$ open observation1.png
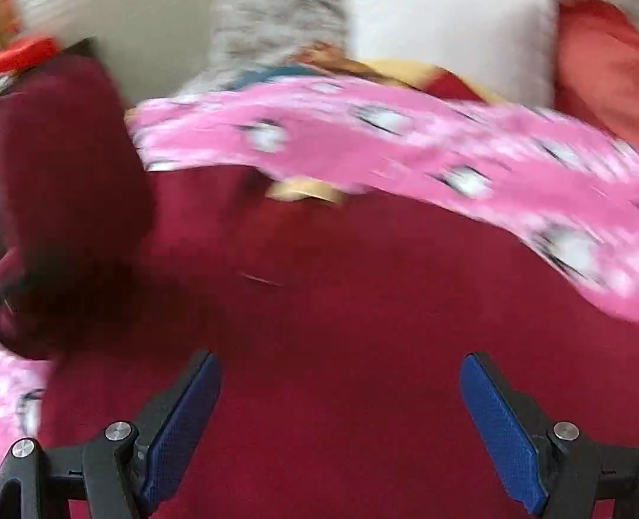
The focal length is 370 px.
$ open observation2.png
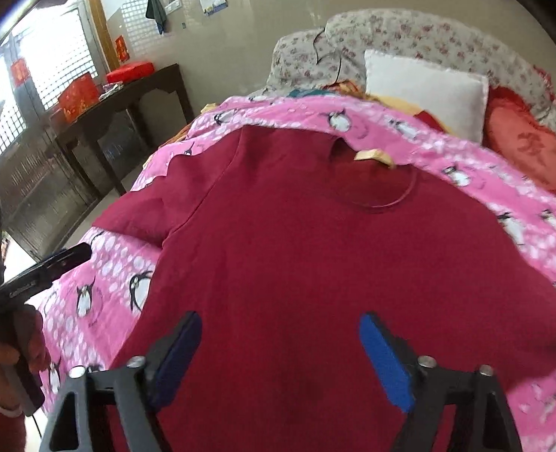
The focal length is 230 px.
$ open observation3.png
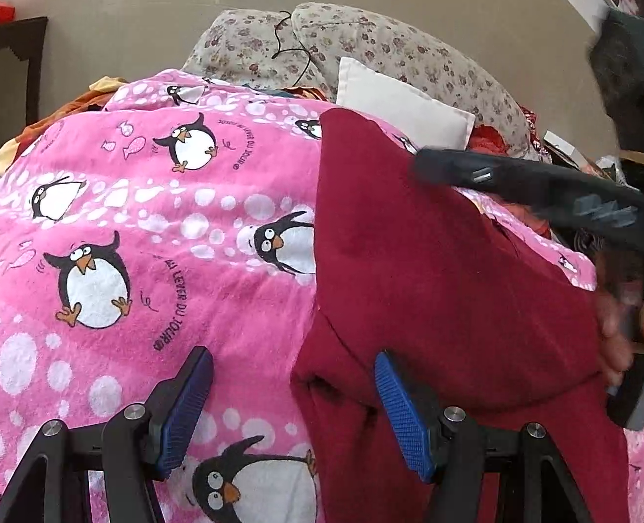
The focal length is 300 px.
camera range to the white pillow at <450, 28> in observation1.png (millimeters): 526
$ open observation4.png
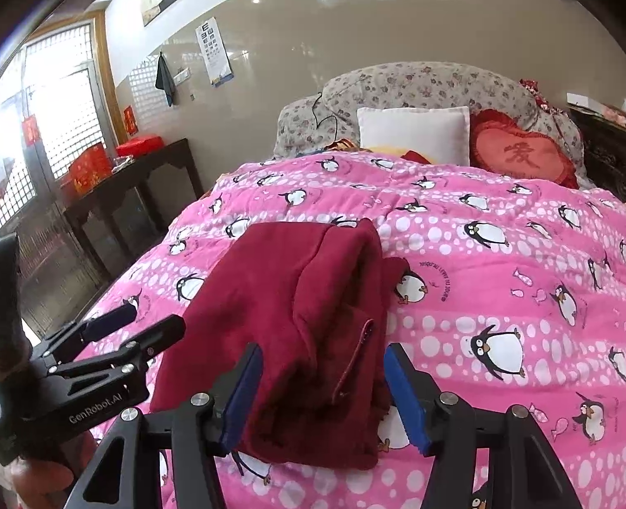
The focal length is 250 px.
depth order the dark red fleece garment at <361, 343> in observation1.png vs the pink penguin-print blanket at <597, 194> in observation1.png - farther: pink penguin-print blanket
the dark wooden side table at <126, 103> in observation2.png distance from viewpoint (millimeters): 1096
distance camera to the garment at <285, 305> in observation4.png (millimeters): 188
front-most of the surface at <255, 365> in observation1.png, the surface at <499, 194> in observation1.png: surface at <255, 365> in observation1.png
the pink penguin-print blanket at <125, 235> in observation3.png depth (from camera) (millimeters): 129
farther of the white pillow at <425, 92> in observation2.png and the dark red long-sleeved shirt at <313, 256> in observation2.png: white pillow
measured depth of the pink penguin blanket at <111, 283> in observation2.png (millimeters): 237
